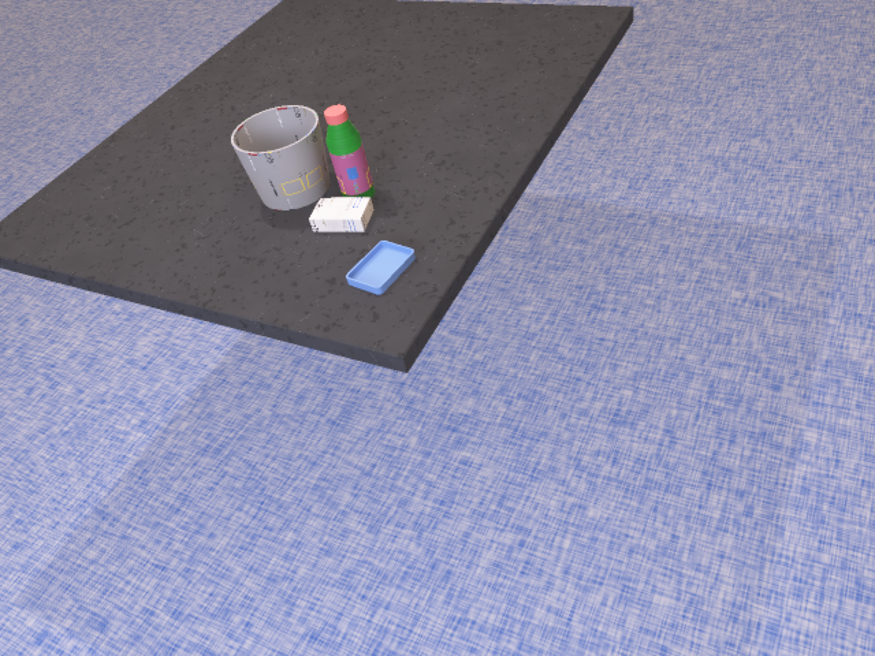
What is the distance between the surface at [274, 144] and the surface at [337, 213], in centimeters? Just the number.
19.6
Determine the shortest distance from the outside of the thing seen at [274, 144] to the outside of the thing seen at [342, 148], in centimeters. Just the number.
2.0
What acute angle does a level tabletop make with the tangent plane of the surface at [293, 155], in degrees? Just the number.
86
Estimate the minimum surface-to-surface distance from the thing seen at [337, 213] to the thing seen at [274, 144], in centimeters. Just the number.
2.9
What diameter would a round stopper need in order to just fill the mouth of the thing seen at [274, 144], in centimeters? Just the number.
12.0
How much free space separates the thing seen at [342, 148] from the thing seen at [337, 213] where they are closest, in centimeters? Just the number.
1.6
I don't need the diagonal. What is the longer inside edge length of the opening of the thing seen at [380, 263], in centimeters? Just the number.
7.7
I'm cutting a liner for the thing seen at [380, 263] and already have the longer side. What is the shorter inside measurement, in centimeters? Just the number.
5.2
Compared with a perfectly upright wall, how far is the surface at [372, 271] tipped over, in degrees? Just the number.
90
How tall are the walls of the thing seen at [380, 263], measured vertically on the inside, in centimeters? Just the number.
0.9
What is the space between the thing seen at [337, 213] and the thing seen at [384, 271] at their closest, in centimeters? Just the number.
4.9
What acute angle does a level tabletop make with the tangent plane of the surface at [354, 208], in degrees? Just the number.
1
